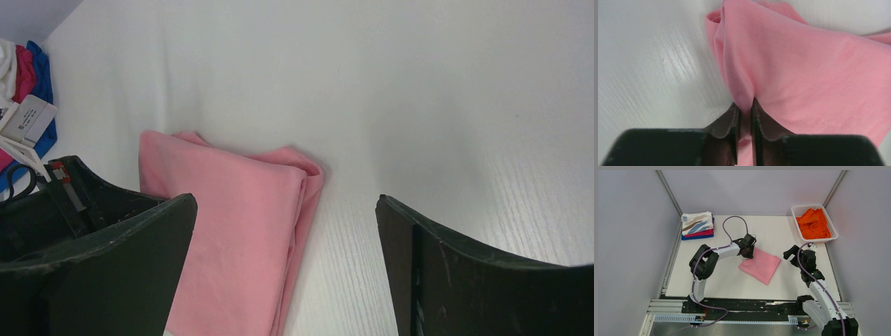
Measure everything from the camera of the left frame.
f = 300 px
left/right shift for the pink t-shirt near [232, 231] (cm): 6 left
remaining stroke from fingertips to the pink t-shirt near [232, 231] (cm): 6
